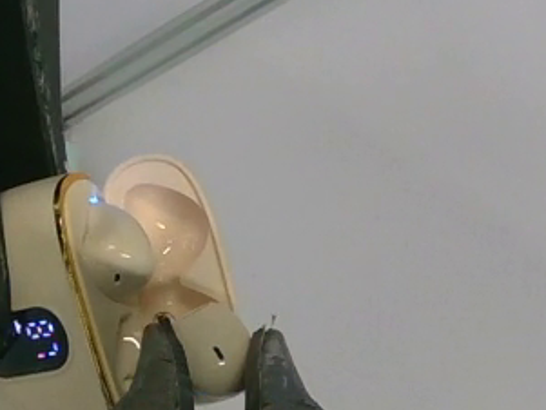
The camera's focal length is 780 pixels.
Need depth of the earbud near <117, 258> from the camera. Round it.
14 centimetres
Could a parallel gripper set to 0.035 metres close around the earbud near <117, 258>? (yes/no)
yes
